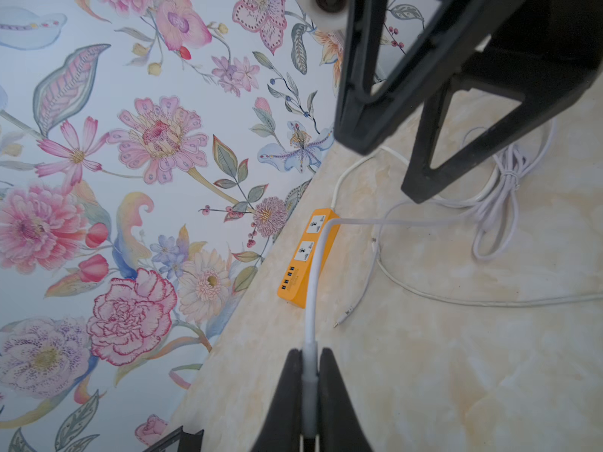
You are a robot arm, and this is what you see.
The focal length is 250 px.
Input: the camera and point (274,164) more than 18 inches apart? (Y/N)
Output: Y
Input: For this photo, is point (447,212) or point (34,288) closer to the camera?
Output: point (447,212)
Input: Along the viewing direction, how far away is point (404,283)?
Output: 11.7 inches
